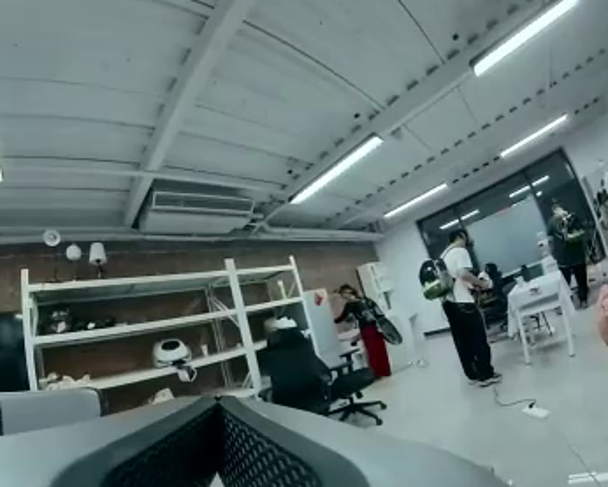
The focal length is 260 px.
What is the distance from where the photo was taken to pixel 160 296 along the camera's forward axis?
2.621 meters

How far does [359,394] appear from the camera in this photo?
2.564 m

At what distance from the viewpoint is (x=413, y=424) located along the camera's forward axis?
2.114m

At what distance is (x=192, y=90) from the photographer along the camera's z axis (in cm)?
144.2

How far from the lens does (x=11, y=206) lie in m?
1.626

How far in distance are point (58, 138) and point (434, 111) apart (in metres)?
3.781

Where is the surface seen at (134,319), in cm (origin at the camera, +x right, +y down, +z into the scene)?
(-174.2, 79.3, 230.5)

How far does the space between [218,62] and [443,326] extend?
593.5 centimetres

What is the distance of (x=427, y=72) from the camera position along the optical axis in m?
2.321

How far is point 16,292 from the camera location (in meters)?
1.523

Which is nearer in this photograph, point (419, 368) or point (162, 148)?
point (162, 148)

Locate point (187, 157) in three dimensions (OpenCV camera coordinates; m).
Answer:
(-1.073, -0.853, 2.315)

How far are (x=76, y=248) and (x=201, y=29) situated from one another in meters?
1.929

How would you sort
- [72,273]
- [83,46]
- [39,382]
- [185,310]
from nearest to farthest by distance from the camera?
[83,46] → [39,382] → [72,273] → [185,310]

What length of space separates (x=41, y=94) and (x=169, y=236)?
2052mm

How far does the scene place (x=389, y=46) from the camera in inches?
75.88

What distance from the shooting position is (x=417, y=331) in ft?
18.547

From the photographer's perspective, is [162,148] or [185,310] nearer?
[162,148]

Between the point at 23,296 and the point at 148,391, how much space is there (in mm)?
1548

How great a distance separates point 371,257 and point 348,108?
14.673 feet

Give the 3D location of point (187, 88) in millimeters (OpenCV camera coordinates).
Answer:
(-660, -980, 1417)

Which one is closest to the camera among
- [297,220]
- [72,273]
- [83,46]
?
[83,46]

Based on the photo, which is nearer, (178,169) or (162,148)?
(162,148)
